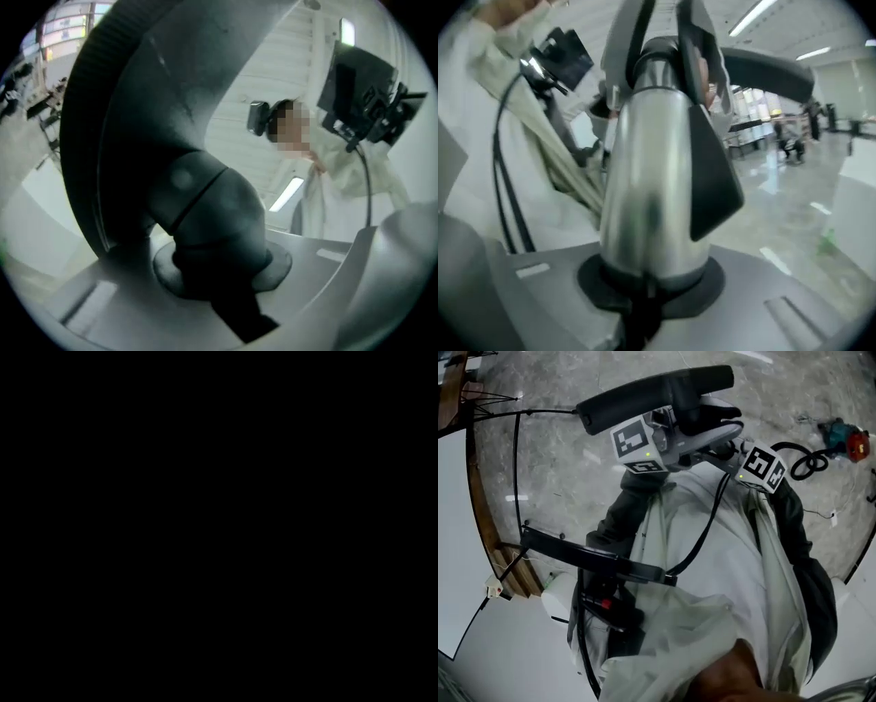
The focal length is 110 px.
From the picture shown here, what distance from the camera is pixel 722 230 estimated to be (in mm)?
998

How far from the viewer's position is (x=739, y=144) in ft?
7.83

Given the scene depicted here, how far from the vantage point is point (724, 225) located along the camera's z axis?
1.04m

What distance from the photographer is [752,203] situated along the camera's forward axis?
3.670 feet
